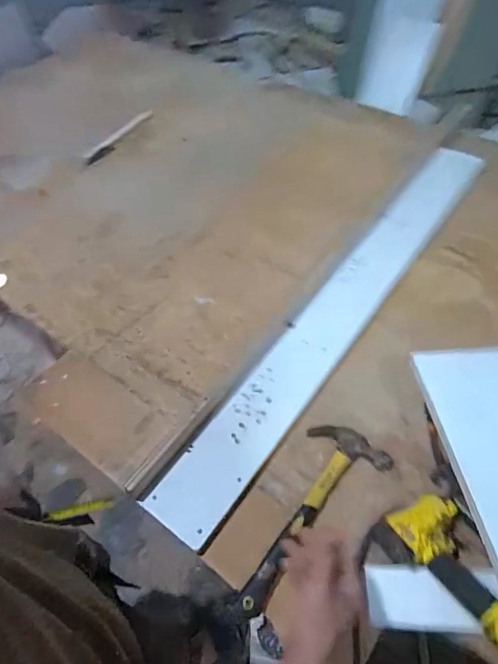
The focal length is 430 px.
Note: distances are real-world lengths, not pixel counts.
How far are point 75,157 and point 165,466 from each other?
3.568 ft

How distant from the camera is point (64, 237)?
115.3 centimetres

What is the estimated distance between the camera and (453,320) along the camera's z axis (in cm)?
91.3

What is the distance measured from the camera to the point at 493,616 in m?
0.522

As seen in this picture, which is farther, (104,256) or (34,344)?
(34,344)

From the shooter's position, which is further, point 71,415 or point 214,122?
point 214,122

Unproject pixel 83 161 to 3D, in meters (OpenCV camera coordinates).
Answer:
(-0.511, -0.522, 1.328)

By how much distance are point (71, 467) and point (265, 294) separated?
1.134 m

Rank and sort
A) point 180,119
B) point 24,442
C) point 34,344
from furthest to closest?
point 34,344
point 24,442
point 180,119

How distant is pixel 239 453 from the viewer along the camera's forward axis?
0.699 meters

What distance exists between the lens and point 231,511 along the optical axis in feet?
2.127

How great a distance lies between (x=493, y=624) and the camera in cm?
51.5

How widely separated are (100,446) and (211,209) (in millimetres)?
687

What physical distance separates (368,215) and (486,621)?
83.8 centimetres

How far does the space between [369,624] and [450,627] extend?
0.102 meters

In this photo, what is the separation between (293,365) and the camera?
2.657 feet

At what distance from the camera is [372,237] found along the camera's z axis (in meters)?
1.036

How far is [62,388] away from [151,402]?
0.588ft

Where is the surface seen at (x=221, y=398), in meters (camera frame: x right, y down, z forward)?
(-0.050, 0.122, 0.769)

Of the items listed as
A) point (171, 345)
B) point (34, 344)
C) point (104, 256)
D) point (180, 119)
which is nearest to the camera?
point (171, 345)

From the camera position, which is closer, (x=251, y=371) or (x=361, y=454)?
(x=361, y=454)

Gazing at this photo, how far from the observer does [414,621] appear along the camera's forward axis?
546mm

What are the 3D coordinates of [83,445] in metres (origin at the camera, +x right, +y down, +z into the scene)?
(-0.294, 0.201, 0.730)
